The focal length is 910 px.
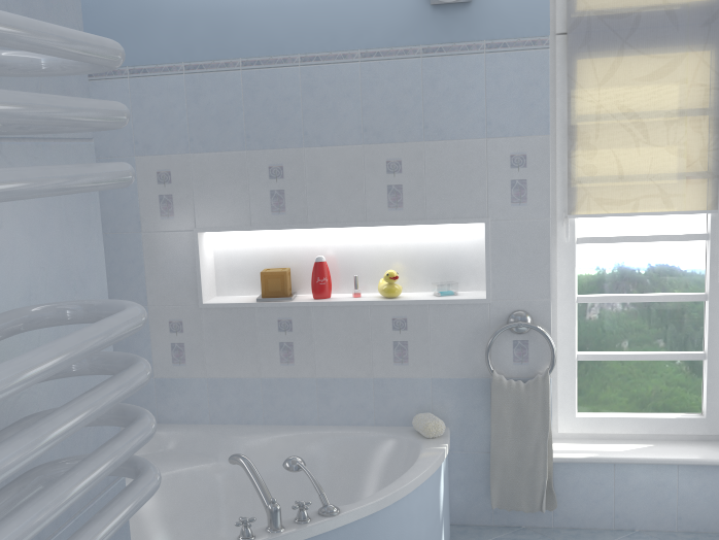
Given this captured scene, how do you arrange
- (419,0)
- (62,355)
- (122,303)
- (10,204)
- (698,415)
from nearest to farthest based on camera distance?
(62,355)
(122,303)
(10,204)
(419,0)
(698,415)

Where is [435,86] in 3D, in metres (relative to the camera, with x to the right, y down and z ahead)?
(0.31, -0.74, 3.76)

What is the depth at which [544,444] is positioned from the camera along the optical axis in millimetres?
3806

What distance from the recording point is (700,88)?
3.76 metres

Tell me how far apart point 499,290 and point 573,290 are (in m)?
0.37

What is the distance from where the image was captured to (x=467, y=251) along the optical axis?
4019 millimetres

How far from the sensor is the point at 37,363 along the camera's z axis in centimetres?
49

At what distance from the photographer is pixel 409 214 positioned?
385cm

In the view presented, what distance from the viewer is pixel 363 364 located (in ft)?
13.0

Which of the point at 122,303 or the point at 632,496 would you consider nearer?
the point at 122,303

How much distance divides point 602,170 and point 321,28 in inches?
51.2

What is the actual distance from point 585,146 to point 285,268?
4.56 feet

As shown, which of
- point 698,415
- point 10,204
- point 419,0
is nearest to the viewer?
point 10,204

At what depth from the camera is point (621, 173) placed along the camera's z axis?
3857 mm

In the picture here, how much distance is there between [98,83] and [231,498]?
1.88m

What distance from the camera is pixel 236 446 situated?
12.8 feet

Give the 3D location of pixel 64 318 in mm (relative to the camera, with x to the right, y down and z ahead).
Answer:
(-218, 36, 665)

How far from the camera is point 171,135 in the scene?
13.0 ft

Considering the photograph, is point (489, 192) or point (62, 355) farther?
point (489, 192)

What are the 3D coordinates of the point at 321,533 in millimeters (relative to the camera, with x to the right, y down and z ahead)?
(-124, 867, 2969)

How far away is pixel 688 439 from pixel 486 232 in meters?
1.29

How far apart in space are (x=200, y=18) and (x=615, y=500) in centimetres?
269

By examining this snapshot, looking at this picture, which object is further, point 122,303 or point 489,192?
point 489,192
